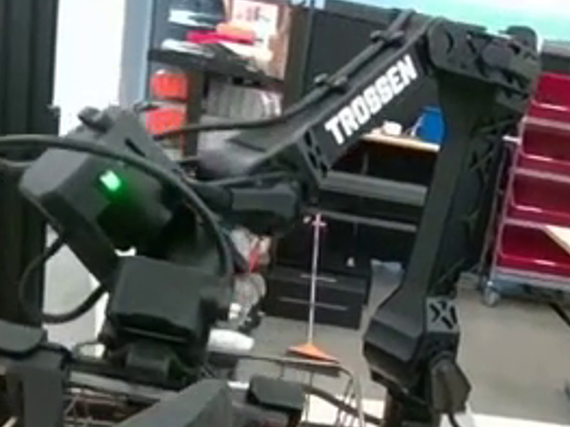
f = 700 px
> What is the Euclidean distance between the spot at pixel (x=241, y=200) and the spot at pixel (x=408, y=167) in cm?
328.4 centimeters
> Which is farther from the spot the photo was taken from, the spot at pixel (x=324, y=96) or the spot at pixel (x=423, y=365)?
the spot at pixel (x=423, y=365)
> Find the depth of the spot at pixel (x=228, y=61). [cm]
244.3 centimeters
